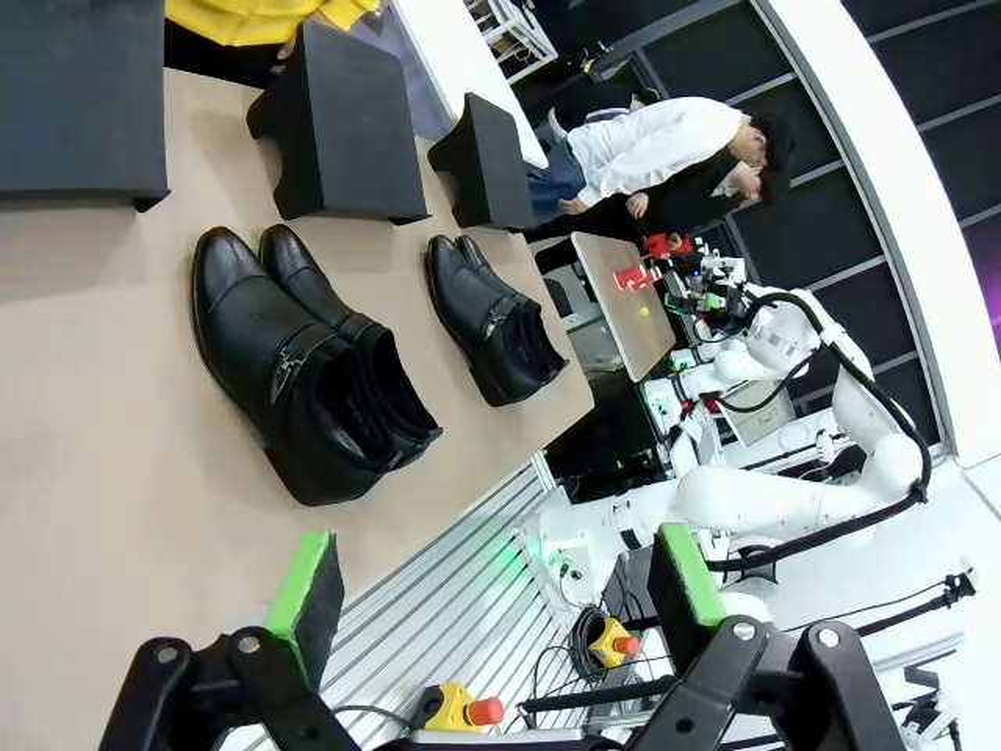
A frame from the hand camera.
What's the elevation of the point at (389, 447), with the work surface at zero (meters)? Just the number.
0.090
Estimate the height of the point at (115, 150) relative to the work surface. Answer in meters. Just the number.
0.071
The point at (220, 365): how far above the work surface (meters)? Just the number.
0.016
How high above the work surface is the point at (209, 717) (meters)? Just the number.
0.288
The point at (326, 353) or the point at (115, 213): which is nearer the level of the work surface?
point at (115, 213)
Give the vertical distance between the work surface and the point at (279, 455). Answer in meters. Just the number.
0.020
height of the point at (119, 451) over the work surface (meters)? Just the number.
0.000
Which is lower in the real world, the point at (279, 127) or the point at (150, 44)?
point at (279, 127)
